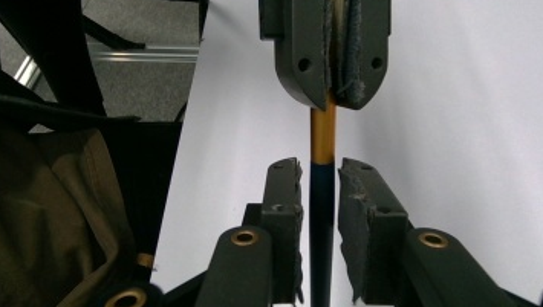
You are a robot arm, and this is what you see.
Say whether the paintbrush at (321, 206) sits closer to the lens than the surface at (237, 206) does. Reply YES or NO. YES
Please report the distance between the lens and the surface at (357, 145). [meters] 0.239 meters
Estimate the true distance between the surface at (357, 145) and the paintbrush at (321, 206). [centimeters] 15.6 centimeters
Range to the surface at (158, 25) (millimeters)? 1318 millimeters
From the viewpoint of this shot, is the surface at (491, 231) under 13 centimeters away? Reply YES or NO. NO
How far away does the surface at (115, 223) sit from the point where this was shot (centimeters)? 30.3 centimeters
